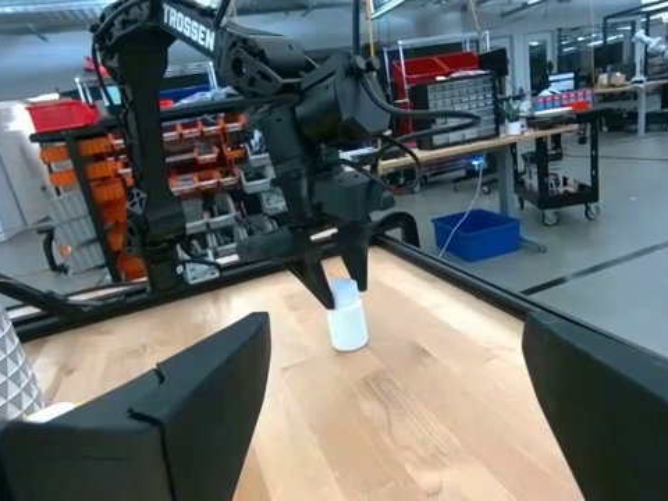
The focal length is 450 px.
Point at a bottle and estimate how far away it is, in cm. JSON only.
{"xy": [348, 319], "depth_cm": 47.8}
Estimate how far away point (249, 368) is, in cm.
9.0
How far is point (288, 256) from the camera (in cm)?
42.4
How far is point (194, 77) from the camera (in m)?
3.46
